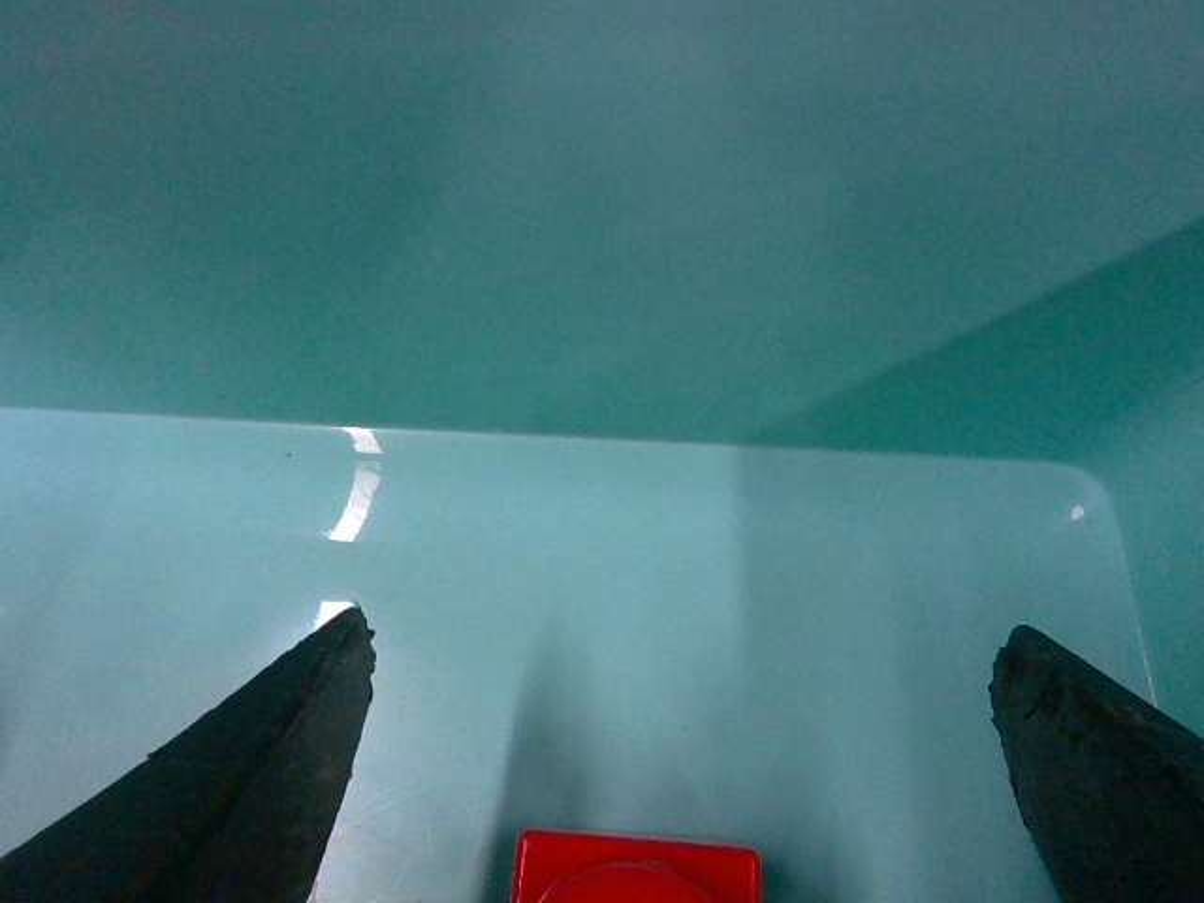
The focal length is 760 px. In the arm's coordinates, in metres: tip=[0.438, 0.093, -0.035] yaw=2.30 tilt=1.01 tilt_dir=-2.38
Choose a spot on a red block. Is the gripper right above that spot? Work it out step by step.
Red block: pixel (561, 866)
Going straight down, the gripper lands at: (675, 693)
Gap right in the image: about -0.018 m
Gap up in the image: about -0.027 m
Image right, in the arm's axes = (cos(yaw), sin(yaw)) = (cos(2.30), sin(2.30)) = (-0.666, 0.746)
Image up, in the arm's axes = (-sin(yaw), cos(yaw)) = (-0.746, -0.666)
Move = gap right * image right + gap up * image up = -0.018 * (-0.666, 0.746) + (-0.027) * (-0.746, -0.666) = (0.032, 0.005) m
New position = tip + move = (0.438, 0.093) + (0.032, 0.005) = (0.470, 0.098) m
Distance to move = sqrt(0.032^2 + 0.005^2) = 0.032 m
Lined up (within 0.02 m)? 0.032 >= 0.02, so no
